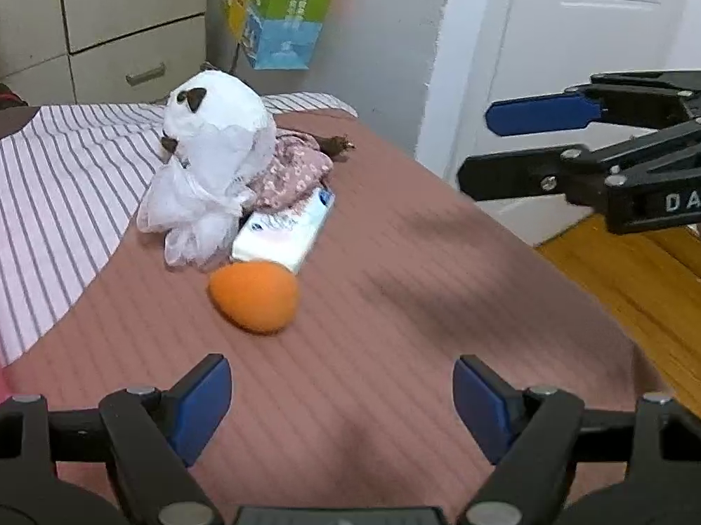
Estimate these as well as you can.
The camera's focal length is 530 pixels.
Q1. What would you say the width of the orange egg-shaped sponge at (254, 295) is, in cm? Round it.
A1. around 5 cm

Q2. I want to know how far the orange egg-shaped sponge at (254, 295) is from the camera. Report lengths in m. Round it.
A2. around 0.27 m

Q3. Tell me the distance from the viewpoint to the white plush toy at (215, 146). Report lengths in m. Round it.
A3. around 0.30 m

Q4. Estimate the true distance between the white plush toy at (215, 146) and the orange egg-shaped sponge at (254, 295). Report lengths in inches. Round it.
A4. around 4 in

